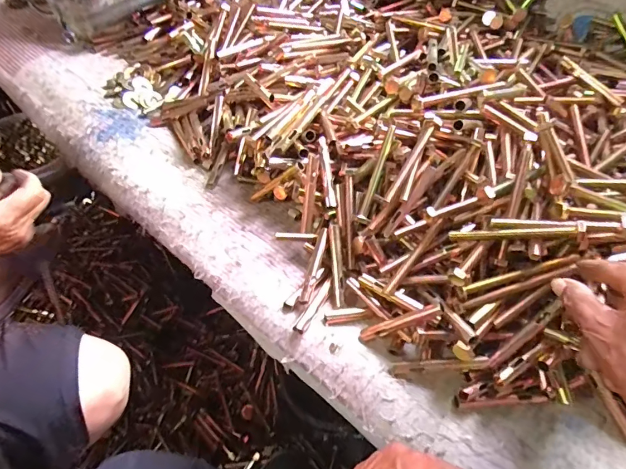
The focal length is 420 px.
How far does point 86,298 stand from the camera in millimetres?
819

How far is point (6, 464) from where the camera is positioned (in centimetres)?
40.4

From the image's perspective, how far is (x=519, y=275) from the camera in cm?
38.0

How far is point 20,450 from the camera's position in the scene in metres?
0.41

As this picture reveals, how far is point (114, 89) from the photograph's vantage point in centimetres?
61.3

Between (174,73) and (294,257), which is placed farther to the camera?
(174,73)

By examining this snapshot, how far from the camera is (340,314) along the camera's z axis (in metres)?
0.43

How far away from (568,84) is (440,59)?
6.13 inches

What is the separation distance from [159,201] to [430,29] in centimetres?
44.7

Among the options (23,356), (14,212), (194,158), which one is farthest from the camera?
(194,158)

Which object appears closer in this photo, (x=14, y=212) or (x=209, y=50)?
(x=14, y=212)

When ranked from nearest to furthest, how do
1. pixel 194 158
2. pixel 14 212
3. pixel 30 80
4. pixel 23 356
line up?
pixel 14 212 → pixel 23 356 → pixel 194 158 → pixel 30 80

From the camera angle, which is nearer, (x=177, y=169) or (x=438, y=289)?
(x=438, y=289)

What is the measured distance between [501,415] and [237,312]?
0.881ft

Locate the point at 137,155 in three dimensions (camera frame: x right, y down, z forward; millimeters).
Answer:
(-235, -105, 550)

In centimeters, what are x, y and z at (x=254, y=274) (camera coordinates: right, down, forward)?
(-6.4, 4.4, 45.0)

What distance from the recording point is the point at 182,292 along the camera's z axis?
0.88 m

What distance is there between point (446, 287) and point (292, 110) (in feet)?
0.87

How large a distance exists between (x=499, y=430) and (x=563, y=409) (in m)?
0.07

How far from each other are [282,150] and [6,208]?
0.923 ft

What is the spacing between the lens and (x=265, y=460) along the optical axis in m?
0.72

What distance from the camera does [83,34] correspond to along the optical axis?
0.65 meters

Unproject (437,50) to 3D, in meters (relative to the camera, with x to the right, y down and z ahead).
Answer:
(0.166, -0.246, 0.570)
